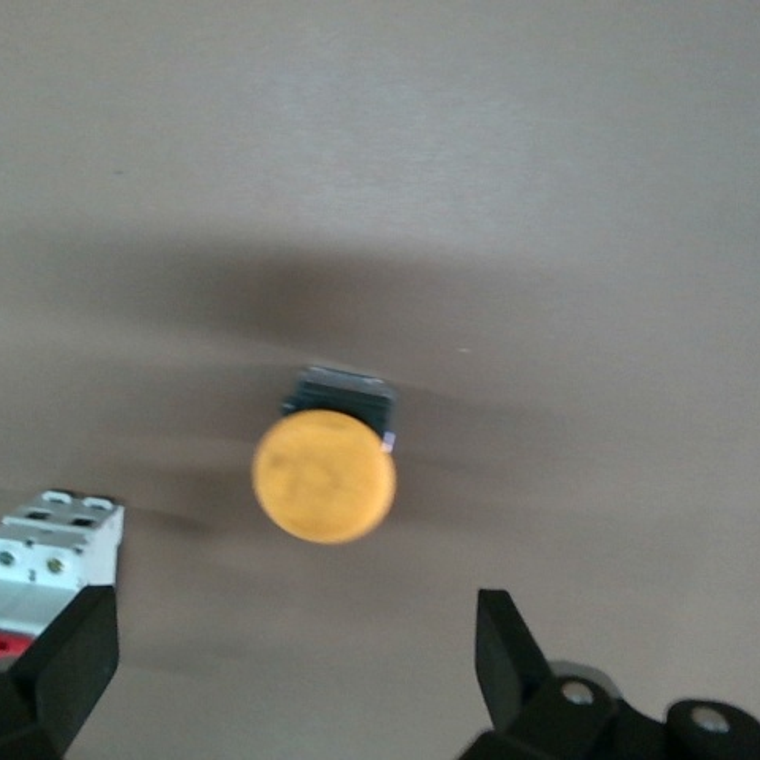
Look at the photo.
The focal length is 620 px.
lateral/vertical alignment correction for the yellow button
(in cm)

0.6 cm right and 3.4 cm up

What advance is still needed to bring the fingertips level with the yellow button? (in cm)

0.9 cm

